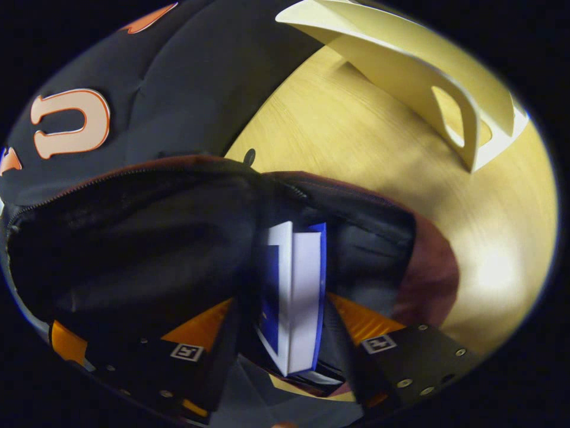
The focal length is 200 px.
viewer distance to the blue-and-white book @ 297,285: 111 mm
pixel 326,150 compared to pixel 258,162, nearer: pixel 326,150
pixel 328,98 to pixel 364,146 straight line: 139 mm
